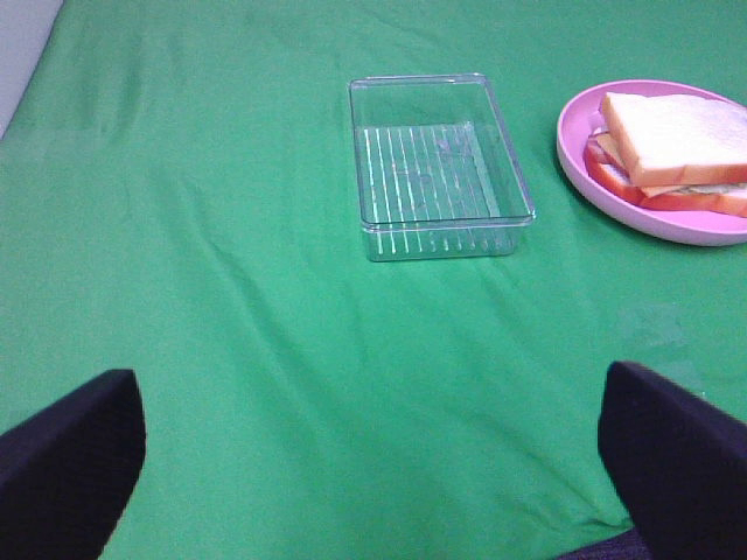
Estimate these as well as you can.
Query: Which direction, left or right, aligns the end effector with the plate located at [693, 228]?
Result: right
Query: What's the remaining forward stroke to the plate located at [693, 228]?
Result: 326 mm
